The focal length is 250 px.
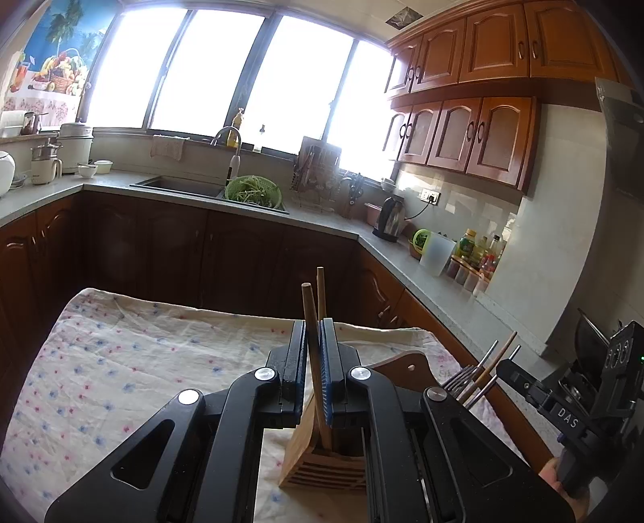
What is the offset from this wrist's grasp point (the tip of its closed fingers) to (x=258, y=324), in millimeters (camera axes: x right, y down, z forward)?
(-89, 72, 291)

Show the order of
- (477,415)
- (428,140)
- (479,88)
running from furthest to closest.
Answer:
(428,140) > (479,88) > (477,415)

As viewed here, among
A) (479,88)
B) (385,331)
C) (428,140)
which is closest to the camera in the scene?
(385,331)

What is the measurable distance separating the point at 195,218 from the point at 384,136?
141.3cm

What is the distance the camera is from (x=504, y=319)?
67.7 centimetres

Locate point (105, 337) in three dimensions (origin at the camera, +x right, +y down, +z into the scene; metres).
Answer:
(-0.319, 0.115, 0.277)

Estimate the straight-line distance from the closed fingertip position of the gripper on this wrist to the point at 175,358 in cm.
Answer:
28.6

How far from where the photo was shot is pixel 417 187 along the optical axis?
1640 mm

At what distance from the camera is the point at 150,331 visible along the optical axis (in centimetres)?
33.3

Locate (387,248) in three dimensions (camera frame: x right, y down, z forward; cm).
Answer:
(36.7, -7.3, 113.4)

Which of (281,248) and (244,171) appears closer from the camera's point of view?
(281,248)

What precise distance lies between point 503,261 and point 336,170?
1.07 meters

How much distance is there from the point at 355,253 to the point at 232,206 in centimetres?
62.0

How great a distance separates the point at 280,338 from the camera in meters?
0.42

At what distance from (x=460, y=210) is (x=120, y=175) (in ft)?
6.51

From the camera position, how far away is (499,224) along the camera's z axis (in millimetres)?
946

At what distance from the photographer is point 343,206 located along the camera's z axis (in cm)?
154.9

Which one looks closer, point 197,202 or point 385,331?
point 385,331

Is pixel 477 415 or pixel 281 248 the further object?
pixel 281 248

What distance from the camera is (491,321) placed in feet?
2.15

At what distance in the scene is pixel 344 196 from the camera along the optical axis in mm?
1528

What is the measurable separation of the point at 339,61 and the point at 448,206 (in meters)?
1.36

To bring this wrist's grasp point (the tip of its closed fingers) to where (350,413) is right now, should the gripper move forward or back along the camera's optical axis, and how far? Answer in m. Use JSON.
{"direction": "back", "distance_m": 0.063}

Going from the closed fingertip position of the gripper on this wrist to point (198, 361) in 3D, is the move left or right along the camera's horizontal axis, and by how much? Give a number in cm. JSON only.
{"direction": "left", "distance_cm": 16.4}

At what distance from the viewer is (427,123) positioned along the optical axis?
1155 millimetres

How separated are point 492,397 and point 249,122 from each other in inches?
72.60

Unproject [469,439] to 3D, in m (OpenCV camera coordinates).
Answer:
(0.047, 0.051, 0.047)
